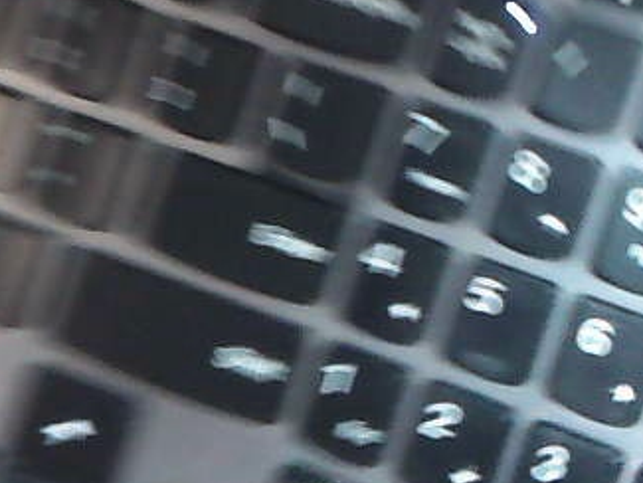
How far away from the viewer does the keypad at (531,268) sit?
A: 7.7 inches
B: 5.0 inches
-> B: 5.0 inches
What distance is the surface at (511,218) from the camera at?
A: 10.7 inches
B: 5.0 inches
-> B: 5.0 inches
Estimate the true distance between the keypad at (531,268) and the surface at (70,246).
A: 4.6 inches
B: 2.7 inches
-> B: 2.7 inches
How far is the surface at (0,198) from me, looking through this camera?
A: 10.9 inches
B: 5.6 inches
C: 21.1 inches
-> B: 5.6 inches
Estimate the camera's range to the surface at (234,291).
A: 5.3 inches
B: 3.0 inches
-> A: 5.3 inches
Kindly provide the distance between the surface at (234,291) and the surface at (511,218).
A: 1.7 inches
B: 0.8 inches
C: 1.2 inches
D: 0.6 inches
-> A: 1.7 inches
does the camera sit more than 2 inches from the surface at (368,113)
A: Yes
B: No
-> A: Yes
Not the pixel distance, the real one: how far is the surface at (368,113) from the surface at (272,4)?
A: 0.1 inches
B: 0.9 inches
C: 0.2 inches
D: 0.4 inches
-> B: 0.9 inches
